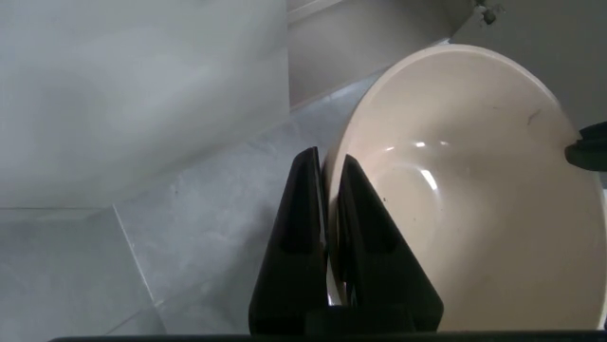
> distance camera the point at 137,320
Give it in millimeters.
around 601 millimeters
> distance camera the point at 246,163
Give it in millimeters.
around 707 millimeters
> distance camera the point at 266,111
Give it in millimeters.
around 489 millimeters
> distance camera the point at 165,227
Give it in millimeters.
around 680 millimeters
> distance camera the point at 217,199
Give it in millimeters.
around 695 millimeters
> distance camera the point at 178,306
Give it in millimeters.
around 668 millimeters
